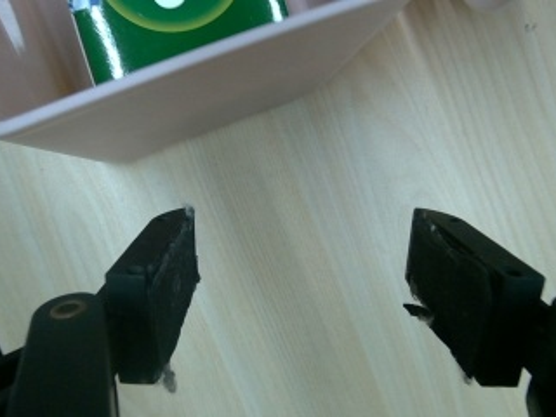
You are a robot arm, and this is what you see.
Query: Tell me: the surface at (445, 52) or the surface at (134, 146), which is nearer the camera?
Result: The surface at (134, 146).
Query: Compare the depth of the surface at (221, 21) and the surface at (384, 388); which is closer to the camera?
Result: The surface at (221, 21).
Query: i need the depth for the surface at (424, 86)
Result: Approximately 0.232 m.
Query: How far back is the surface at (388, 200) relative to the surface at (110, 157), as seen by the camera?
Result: Approximately 0.045 m.
